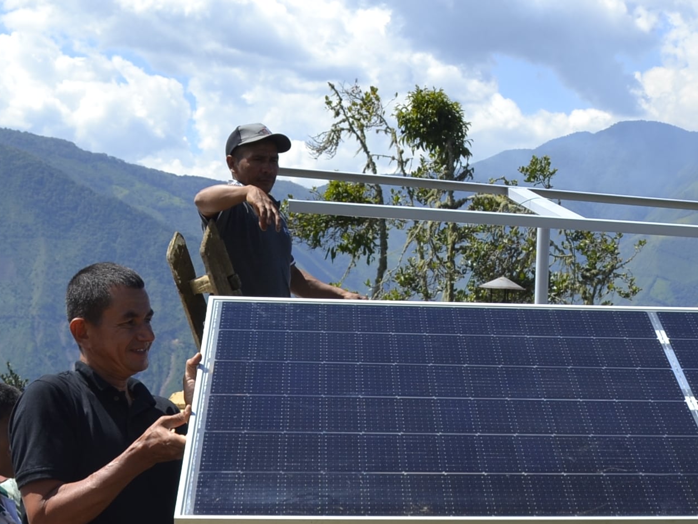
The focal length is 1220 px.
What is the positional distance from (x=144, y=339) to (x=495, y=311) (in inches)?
52.3

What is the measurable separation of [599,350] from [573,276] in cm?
2698

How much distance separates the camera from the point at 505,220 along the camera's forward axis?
18.6 feet

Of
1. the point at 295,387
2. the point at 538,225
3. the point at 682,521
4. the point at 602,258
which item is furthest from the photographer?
the point at 602,258

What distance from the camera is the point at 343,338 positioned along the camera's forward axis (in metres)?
4.42

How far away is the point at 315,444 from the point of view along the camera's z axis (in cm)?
373

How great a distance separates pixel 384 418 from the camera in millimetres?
3930

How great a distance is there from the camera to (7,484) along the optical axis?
538 centimetres

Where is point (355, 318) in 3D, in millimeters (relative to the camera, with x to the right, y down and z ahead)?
(29, 210, 4578)

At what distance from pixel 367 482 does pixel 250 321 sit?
40.6 inches

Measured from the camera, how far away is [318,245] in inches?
1168

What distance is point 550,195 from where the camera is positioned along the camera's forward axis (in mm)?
7114

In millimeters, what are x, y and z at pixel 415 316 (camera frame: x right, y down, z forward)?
(257, 208, 4651)

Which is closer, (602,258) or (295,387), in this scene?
(295,387)

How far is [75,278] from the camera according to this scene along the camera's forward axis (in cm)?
452

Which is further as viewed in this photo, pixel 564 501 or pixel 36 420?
pixel 36 420

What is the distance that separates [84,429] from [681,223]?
10.3ft

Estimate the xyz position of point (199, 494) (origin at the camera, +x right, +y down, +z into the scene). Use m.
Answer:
(-0.40, 0.63, 3.40)

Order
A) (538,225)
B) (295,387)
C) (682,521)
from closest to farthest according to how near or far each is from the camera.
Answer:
(682,521) → (295,387) → (538,225)

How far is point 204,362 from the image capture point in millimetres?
4057

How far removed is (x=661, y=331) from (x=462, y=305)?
79 cm

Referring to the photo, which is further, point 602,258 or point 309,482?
point 602,258

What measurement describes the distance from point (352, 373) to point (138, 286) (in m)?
0.82
